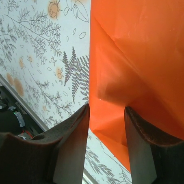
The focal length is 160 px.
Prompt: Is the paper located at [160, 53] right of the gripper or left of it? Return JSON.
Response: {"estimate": "right"}

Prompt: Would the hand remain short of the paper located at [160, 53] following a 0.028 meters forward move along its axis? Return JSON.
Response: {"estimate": false}

